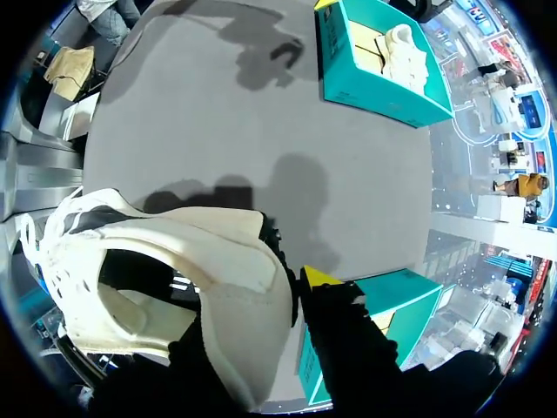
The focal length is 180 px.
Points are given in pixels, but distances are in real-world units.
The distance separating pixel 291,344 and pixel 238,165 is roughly 456 millimeters.
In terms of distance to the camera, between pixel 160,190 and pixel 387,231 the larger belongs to pixel 387,231.
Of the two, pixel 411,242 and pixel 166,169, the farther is pixel 411,242.
